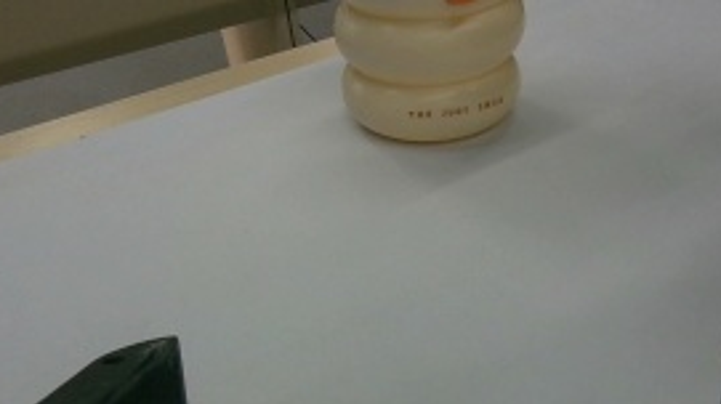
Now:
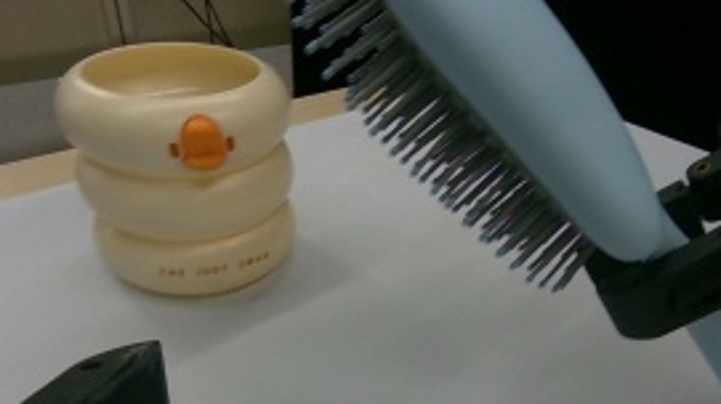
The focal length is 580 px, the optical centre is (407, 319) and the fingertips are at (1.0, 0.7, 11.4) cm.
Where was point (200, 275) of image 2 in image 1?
[445, 116]
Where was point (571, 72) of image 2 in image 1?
out of view
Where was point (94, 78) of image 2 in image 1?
out of view
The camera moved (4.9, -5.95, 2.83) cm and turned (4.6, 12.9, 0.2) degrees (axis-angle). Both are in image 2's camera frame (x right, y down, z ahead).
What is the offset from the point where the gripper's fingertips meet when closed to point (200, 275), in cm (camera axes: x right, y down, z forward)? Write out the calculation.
In image 1: (445, 116)
Lens distortion: small
With the camera's turn undone = (445, 116) rotated by (-4.6, -12.9, -0.2) degrees = (314, 165)
Shift in x = 314 - 200 = 114 px
Pixels from centre = 314 - 407 = -93 px
Depth = (focal length * move right - pixels from centre * move ahead) / shift = (580 * 4.9 - (-93) * 2.83) / 114 = (2842 - (-263.19)) / 114 = 3105.19 / 114 = 27.2 cm
Right of the camera = (x - centre x) * depth / focal length = (200 - 407) * 27.2 / 580 = -9.7 cm
Down from the camera = (y - centre y) * depth / focal length = (275 - 319) * 27.2 / 580 = -2.1 cm
From the fingertips = (right, down, depth) - fingertips = (-9.7, -2.1, 27.2) - (1.0, 0.7, 11.4) = (-10.7, -2.8, 15.8) cm
Between the fingers? no
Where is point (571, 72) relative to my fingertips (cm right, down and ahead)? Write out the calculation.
In image 1: out of view, so can't triangulate
Estimated depth ~ 13.0 cm
Right of the camera = (x - centre x) * depth / focal length = (571 - 407) * 13.0 / 580 = 3.7 cm
Down from the camera = (y - centre y) * depth / focal length = (72 - 319) * 13.0 / 580 = -5.5 cm
From the fingertips = (right, down, depth) - fingertips = (3.7, -5.5, 13.0) - (1.0, 0.7, 11.4) = (2.7, -6.2, 1.6) cm
Between the fingers? no
